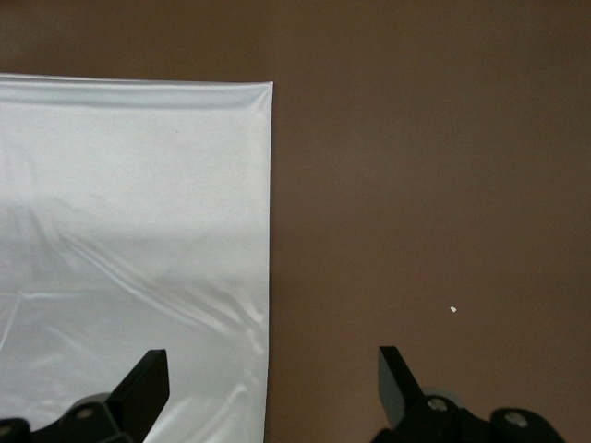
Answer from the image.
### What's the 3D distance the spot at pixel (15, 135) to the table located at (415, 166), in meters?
Roughly 0.659 m

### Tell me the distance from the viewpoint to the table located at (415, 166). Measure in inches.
Roughly 23.0 in

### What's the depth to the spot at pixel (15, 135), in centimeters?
Roughly 58.2 cm

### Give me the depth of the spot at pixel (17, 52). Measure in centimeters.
Roughly 57.2 cm

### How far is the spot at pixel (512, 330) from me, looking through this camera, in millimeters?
Roughly 610 mm

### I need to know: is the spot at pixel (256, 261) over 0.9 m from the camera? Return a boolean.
False

